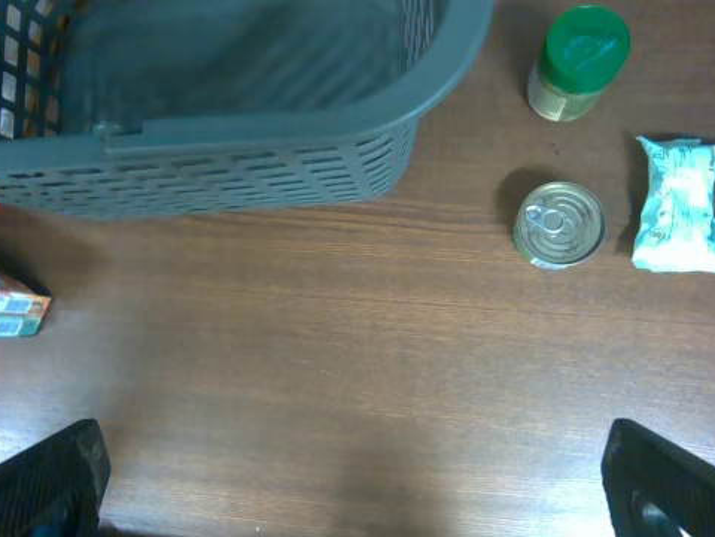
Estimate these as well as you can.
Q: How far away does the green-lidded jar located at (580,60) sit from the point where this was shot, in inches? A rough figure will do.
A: It's about 15 in away.
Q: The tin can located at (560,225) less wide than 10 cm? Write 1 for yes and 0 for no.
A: 1
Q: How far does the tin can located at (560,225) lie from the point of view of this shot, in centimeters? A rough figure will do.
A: It's about 43 cm away.
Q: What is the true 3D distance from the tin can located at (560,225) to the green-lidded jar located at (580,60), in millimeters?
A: Approximately 137 mm.
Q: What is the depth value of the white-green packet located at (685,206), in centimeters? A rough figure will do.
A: The white-green packet located at (685,206) sits about 42 cm away.
